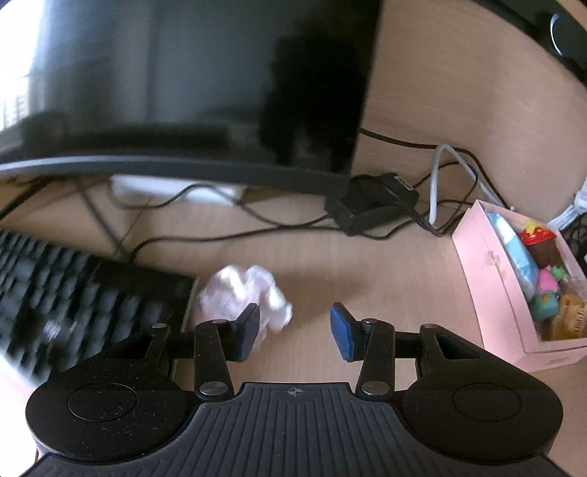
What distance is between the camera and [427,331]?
0.084 m

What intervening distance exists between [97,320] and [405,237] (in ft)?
1.034

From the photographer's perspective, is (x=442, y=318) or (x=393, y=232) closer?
(x=442, y=318)

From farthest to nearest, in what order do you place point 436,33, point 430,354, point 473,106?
point 473,106, point 436,33, point 430,354

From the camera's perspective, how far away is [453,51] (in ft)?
0.685

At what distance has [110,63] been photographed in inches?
5.19

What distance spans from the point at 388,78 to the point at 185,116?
0.716 ft

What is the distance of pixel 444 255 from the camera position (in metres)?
0.290

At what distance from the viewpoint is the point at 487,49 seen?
0.637 ft

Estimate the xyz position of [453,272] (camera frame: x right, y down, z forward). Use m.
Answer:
(0.184, 0.035, 0.273)

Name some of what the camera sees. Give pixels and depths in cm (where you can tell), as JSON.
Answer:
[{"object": "crumpled tissue", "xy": [244, 295]}, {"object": "keyboard", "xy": [81, 297], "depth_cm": 15.1}]

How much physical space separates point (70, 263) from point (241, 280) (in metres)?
0.145

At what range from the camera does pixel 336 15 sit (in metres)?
0.117

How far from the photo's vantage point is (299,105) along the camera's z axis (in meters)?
0.155

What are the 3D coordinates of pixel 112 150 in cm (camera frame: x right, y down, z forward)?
(-14.1, -7.2, 17.2)

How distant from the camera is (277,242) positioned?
276mm

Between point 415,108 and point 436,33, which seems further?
point 415,108

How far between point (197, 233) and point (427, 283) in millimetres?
244
